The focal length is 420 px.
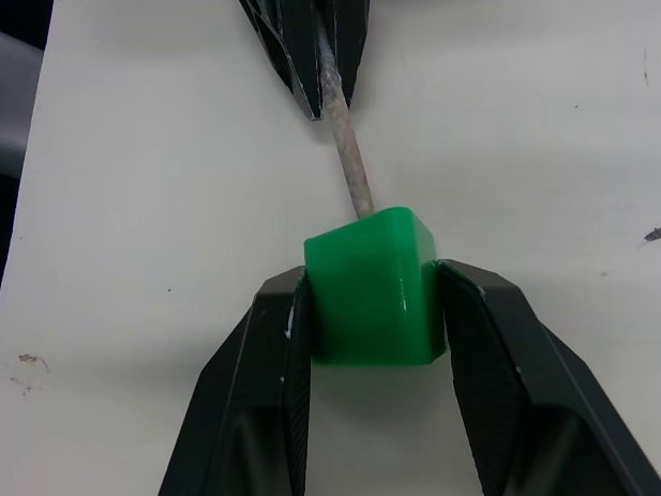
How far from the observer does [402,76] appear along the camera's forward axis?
10.4cm

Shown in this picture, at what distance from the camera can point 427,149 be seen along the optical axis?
99 millimetres

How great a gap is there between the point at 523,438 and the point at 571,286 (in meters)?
0.044

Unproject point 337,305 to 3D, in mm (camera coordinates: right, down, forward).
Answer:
(2, 12, 85)

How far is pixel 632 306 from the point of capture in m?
0.089

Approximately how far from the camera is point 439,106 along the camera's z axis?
0.336 ft

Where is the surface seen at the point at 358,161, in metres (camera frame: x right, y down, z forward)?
(0.006, -0.019, 0.094)

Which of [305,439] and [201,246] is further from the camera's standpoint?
[201,246]

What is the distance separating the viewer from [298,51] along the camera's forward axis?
0.092m

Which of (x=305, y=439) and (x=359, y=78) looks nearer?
(x=305, y=439)

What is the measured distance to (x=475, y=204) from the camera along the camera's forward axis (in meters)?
0.094

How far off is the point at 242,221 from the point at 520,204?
0.066 metres

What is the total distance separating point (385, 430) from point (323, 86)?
0.245 feet

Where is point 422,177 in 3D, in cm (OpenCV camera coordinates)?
(2.1, -1.6, 9.7)

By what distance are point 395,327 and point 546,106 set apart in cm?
6.9

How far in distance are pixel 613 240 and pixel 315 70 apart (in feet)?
0.254

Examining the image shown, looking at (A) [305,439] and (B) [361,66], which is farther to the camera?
(B) [361,66]

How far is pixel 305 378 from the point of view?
0.077m

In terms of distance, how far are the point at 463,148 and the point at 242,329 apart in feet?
0.218

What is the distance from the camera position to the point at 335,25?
0.093 meters

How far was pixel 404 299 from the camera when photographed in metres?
0.077
